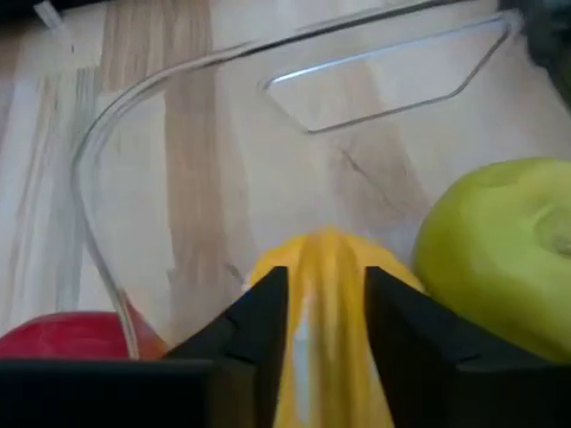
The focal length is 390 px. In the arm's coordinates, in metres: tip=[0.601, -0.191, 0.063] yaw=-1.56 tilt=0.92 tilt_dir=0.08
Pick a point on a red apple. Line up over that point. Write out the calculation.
Red apple: pixel (64, 335)
Going straight down, the gripper lands at: (326, 282)
Offset right in the image ≈ -0.082 m
Offset up in the image ≈ -0.011 m
Image right, in the arm's axes = (cos(yaw), sin(yaw)) = (cos(-1.56), sin(-1.56)) = (0.011, -1.000)
Image up, in the arm's axes = (-sin(yaw), cos(yaw)) = (1.000, 0.011)
Move = offset right · image right + offset up · image up = -0.082 · (0.011, -1.000) + (-0.011) · (1.000, 0.011) = (-0.012, 0.082) m
New position = tip + move = (0.601, -0.191) + (-0.012, 0.082) = (0.589, -0.109) m
Distance to move = √((-0.012)² + 0.082²) = 0.083 m
Lined up to begin with (within 0.02 m)? 0.083 ≥ 0.02, so no
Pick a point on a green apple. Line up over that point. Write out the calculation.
Green apple: pixel (538, 257)
Going straight down, the gripper lands at: (326, 282)
Offset right in the image ≈ 0.061 m
Offset up in the image ≈ 0.007 m
Image right, in the arm's axes = (cos(yaw), sin(yaw)) = (cos(-1.56), sin(-1.56)) = (0.011, -1.000)
Image up, in the arm's axes = (-sin(yaw), cos(yaw)) = (1.000, 0.011)
Move = offset right · image right + offset up · image up = 0.061 · (0.011, -1.000) + 0.007 · (1.000, 0.011) = (0.008, -0.061) m
New position = tip + move = (0.601, -0.191) + (0.008, -0.061) = (0.609, -0.252) m
Distance to move = √(0.008² + (-0.061)²) = 0.062 m
Lined up to begin with (within 0.02 m)? 0.062 ≥ 0.02, so no
